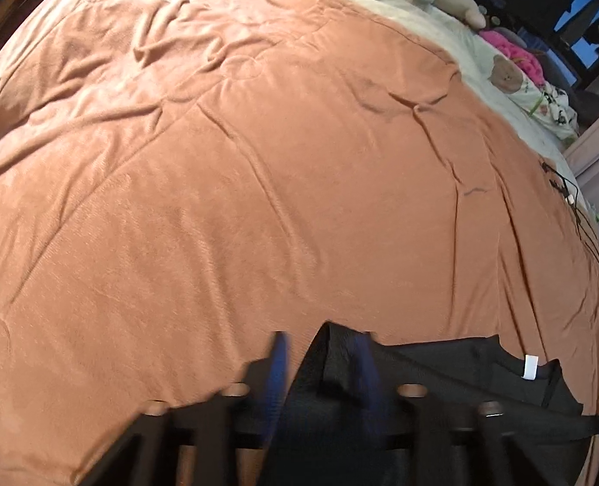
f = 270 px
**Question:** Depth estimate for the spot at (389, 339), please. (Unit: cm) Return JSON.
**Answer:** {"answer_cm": 17.0}

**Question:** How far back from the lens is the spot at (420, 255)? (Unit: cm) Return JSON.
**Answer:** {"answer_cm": 21.3}

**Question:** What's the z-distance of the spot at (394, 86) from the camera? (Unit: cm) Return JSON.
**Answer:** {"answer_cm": 32.9}

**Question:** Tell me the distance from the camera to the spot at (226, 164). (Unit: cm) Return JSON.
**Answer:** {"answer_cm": 20.5}

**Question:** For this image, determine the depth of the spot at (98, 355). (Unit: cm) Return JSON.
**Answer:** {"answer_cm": 11.4}

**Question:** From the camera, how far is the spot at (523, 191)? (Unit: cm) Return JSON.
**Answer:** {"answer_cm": 33.2}

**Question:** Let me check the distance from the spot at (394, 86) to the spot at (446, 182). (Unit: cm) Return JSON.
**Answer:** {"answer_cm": 17.5}

